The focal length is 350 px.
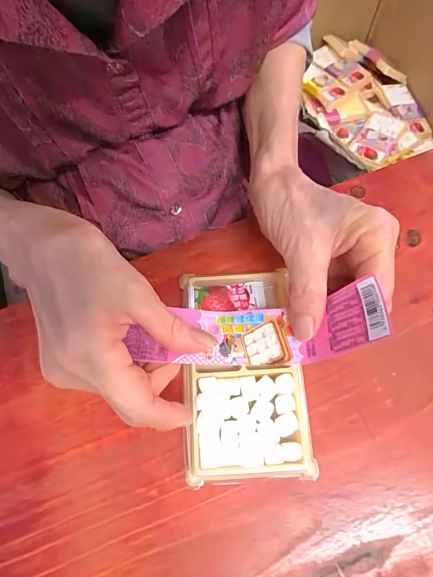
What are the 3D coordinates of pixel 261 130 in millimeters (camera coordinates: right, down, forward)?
(34, -117, 262)

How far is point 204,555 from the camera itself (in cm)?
20.5

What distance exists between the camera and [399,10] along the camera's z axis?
2.412ft

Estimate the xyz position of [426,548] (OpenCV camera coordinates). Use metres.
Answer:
(0.119, 0.148, 0.200)

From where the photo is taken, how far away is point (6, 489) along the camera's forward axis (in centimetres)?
22.0

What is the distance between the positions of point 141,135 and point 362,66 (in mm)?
703

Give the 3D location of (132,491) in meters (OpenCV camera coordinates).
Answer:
(-0.051, 0.124, 0.216)

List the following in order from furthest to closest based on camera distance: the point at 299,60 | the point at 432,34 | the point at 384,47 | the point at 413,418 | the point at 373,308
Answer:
the point at 384,47 → the point at 432,34 → the point at 299,60 → the point at 413,418 → the point at 373,308

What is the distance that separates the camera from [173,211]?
0.297 meters

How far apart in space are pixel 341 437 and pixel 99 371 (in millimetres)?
158

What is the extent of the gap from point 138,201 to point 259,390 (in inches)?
6.95

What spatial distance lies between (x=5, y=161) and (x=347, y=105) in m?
0.682

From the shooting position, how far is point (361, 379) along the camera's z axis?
0.238 meters

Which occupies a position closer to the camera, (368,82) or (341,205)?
(341,205)

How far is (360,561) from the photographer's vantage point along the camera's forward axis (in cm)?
20.1

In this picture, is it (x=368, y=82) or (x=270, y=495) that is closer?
(x=270, y=495)

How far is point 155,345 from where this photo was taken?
0.687ft

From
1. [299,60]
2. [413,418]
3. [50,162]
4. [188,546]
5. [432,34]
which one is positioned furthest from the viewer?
[432,34]

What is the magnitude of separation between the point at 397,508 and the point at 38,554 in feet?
0.695

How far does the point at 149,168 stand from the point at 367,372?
22.5 centimetres

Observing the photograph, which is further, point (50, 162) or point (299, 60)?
point (299, 60)

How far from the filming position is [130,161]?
0.284 m

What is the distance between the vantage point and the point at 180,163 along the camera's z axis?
0.962ft
